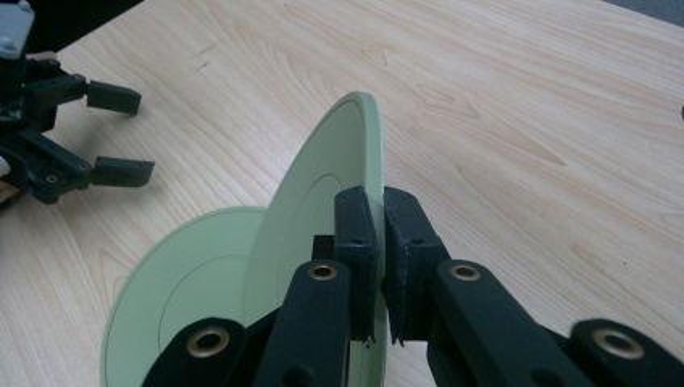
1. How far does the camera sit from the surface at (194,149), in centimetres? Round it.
Approximately 31 cm
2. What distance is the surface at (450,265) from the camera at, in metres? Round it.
Approximately 0.07 m
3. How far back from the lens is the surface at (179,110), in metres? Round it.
Approximately 0.33 m
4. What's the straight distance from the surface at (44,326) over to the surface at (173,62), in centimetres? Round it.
Approximately 26 cm
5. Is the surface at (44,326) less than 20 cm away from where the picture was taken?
No
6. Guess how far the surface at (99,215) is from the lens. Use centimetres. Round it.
Approximately 28 cm
